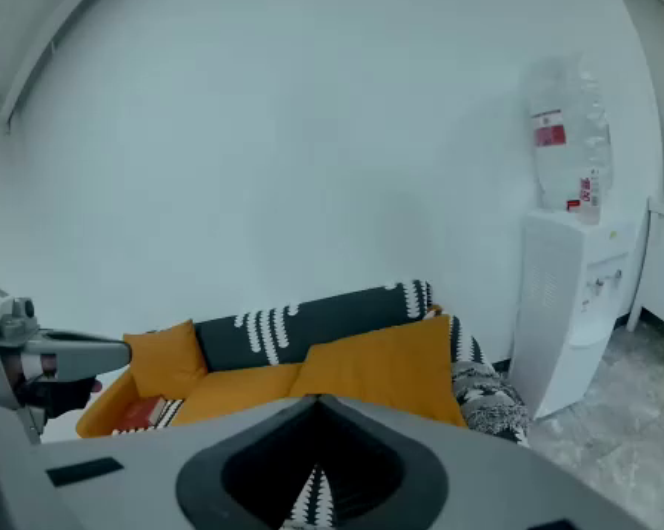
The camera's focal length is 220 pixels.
Does the photo show a large pillow? Yes or no?
Yes.
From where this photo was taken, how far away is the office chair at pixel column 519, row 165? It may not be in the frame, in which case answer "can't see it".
can't see it
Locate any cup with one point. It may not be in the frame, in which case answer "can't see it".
can't see it
